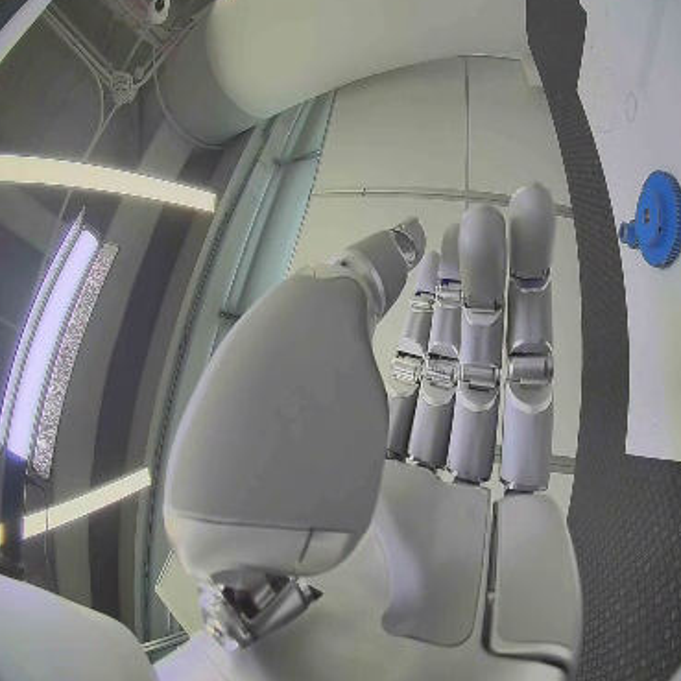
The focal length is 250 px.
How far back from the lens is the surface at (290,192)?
172 cm.
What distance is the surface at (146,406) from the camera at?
164 cm.
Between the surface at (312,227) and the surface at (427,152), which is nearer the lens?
The surface at (427,152).
